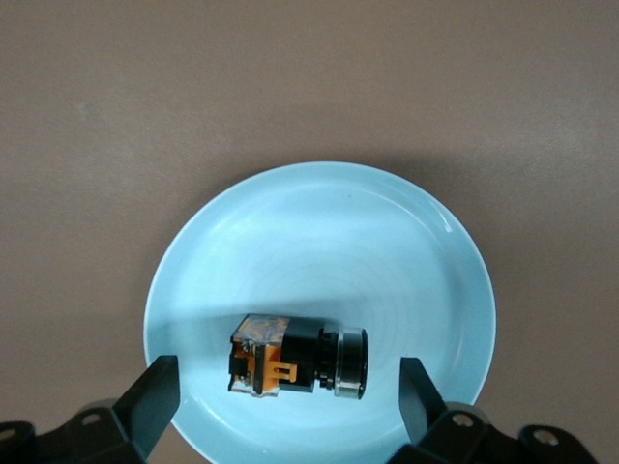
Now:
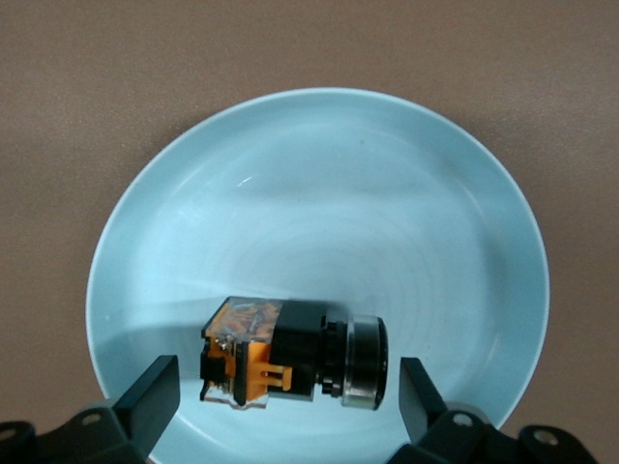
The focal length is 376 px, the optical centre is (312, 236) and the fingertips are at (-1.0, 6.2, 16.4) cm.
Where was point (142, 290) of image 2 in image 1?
[183, 308]
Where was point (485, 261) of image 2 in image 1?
[446, 285]
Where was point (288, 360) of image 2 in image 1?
[294, 360]
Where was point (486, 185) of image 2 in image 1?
[442, 227]
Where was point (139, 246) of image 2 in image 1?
[182, 275]
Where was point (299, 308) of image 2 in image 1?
[302, 322]
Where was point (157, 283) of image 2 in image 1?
[194, 303]
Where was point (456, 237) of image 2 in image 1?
[424, 267]
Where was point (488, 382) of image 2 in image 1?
[455, 381]
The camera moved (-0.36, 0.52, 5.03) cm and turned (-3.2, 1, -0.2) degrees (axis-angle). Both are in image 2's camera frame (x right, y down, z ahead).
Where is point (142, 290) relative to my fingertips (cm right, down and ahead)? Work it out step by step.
In image 1: (183, 308)
Lens distortion: small
Corrected for the turn = (183, 308) rotated by (3.2, -1, 0.2) degrees = (177, 286)
Disparity in x = 177 - 142 = 35 px
Pixels from centre = 177 - 312 = -135 px
Depth = (focal length × move right - pixels from centre × move ahead) / disparity = (376 × (-0.36) - (-135) × 5.03) / 35 = (-135.36 - (-679.05)) / 35 = 543.69 / 35 = 15.5 cm
Right of the camera = (x - centre x) × depth / focal length = (142 - 312) × 15.5 / 376 = -7.0 cm
Down from the camera = (y - centre y) × depth / focal length = (290 - 236) × 15.5 / 376 = 2.2 cm
Offset = (right, down, depth) - fingertips = (-7.0, 2.2, 15.5) - (-1.0, 6.2, 16.4) = (-6.0, -4.0, -0.9) cm
Would closing now pinch that exact spot? no
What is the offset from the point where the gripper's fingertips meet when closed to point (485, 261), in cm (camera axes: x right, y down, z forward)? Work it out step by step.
In image 1: (446, 285)
Lens distortion: small
Corrected for the turn = (446, 285) rotated by (3.2, -1, 0.2) degrees = (438, 264)
Disparity in x = 438 - 485 = -47 px
Pixels from centre = 438 - 312 = 126 px
Depth = (focal length × move right - pixels from centre × move ahead) / disparity = (376 × (-0.36) - 126 × 5.03) / (-47) = (-135.36 - 633.78) / (-47) = -769.14 / (-47) = 16.4 cm
Right of the camera = (x - centre x) × depth / focal length = (485 - 312) × 16.4 / 376 = 7.5 cm
Down from the camera = (y - centre y) × depth / focal length = (261 - 236) × 16.4 / 376 = 1.1 cm
Offset = (right, down, depth) - fingertips = (7.5, 1.1, 16.4) - (-1.0, 6.2, 16.4) = (8.5, -5.1, 0.0) cm
Would closing now pinch that exact spot? no
